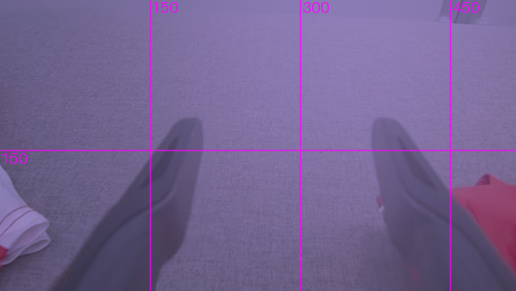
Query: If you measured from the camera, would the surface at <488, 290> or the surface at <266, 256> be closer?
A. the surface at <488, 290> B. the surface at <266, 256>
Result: A
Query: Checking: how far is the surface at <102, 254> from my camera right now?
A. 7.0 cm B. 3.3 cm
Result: A
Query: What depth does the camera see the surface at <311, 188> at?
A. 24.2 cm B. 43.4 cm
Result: A
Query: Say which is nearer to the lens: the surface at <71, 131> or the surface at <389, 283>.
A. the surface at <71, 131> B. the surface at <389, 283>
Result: B
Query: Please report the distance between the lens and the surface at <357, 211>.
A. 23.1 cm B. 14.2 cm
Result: A
